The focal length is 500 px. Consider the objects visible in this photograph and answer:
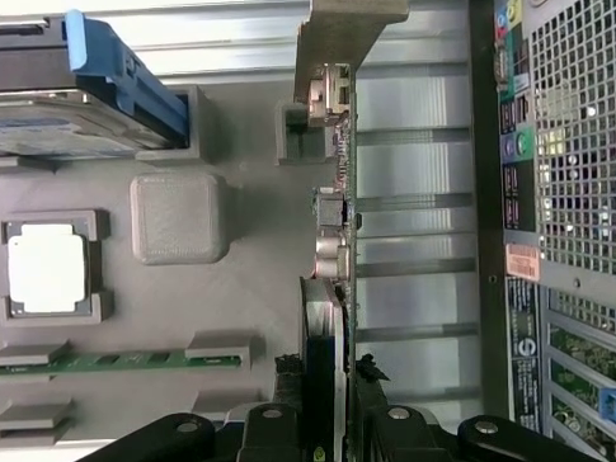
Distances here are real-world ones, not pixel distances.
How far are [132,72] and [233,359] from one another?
0.17 meters

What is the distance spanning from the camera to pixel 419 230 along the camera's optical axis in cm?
30.7

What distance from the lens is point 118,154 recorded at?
0.27 m

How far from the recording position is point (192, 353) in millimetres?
277

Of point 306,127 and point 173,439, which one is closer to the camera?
point 173,439

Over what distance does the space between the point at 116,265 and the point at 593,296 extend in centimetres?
24.8

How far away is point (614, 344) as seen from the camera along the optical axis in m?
0.20

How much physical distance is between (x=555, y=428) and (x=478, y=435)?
223mm

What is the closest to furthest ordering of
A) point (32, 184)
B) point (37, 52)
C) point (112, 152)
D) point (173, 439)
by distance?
1. point (173, 439)
2. point (37, 52)
3. point (112, 152)
4. point (32, 184)

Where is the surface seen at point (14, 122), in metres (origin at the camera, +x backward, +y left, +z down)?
(-0.174, 0.104, -0.038)

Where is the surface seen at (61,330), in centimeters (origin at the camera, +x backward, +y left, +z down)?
(-29.4, 14.6, 5.9)

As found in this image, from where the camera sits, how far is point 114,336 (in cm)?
29.7

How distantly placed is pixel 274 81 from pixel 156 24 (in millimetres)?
79

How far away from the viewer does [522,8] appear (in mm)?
249

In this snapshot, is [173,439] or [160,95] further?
[160,95]

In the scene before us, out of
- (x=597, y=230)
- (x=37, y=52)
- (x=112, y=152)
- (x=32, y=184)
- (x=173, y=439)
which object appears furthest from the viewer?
(x=32, y=184)

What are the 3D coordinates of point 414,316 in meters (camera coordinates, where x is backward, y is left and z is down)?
(-0.309, -0.066, 0.053)

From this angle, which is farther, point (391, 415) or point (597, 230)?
point (597, 230)

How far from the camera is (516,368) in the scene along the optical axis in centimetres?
29.3

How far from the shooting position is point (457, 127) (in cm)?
30.3

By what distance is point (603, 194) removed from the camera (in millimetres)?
195

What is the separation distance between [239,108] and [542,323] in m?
0.22

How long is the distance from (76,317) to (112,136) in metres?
0.12
